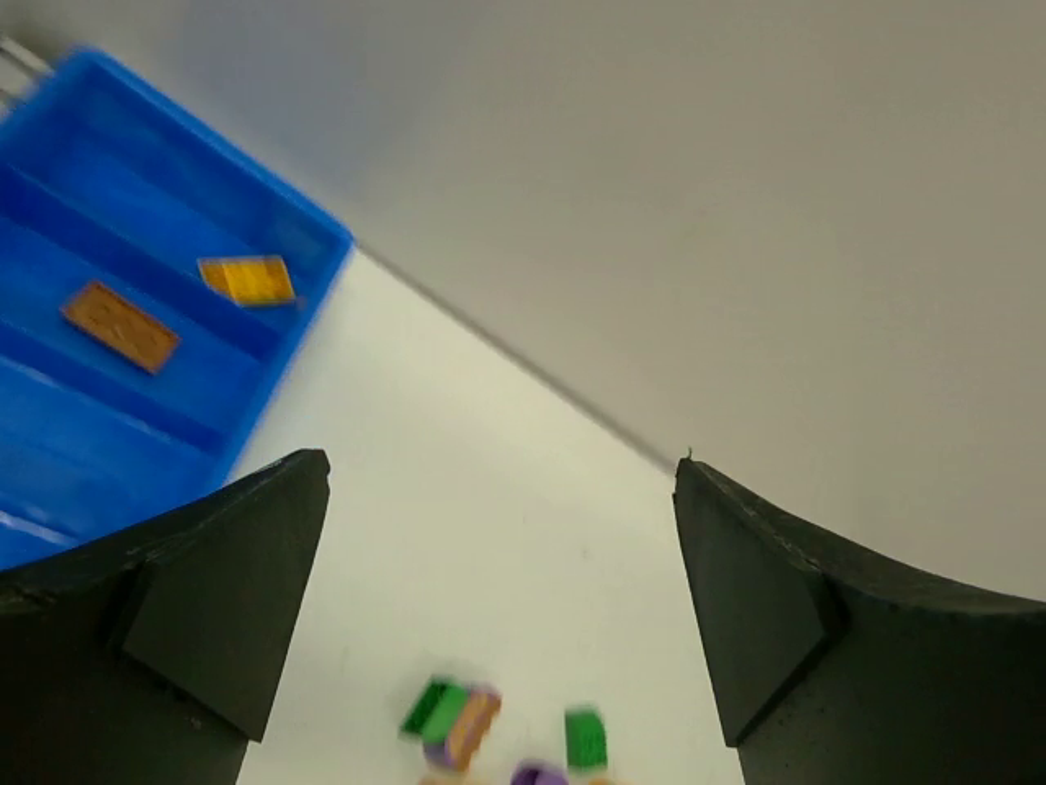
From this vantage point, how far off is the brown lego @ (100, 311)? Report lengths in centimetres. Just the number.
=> 41.8
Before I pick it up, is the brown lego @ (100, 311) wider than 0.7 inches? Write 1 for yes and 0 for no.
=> 1
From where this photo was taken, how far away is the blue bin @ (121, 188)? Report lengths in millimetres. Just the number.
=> 456
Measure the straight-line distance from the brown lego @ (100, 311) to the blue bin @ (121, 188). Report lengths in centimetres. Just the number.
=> 10.1
